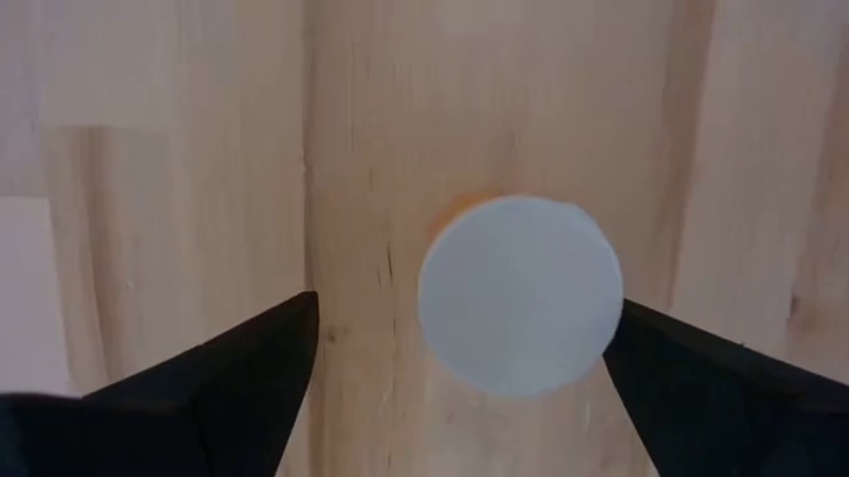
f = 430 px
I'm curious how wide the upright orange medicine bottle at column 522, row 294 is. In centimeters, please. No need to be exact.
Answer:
It's about 4 cm across.
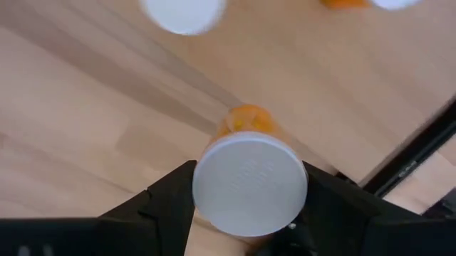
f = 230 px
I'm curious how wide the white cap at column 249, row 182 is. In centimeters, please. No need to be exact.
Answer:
It's about 4 cm across.
